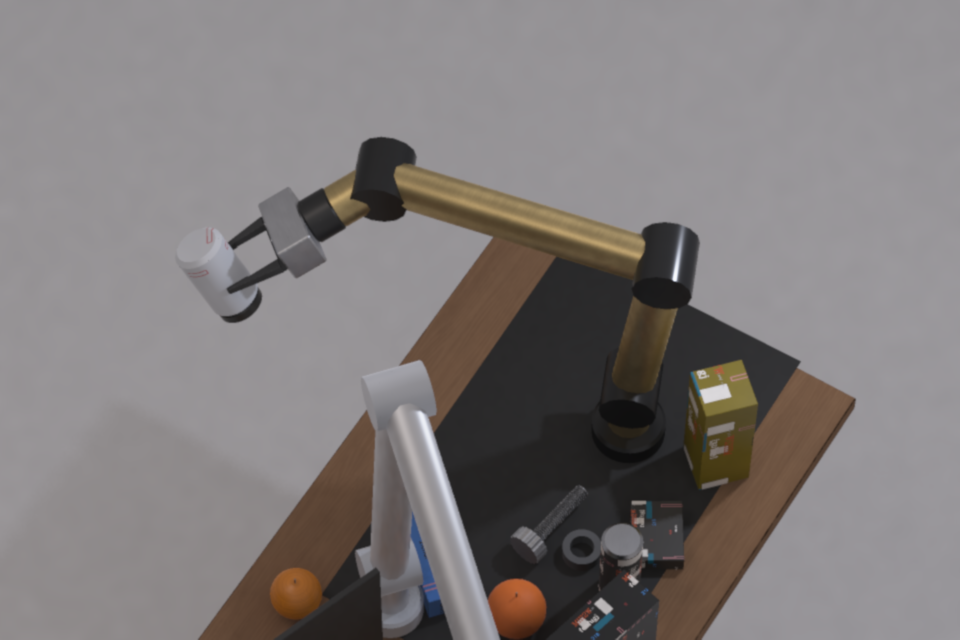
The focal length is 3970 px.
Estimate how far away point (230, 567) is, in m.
6.163
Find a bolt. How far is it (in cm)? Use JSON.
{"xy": [535, 538], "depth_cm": 511.4}
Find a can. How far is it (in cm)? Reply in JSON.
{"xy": [620, 552], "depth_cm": 500.3}
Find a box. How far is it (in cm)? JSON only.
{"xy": [659, 533], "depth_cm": 513.9}
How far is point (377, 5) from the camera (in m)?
6.714
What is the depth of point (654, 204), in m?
6.508
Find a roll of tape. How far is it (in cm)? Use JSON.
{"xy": [579, 561], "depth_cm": 512.6}
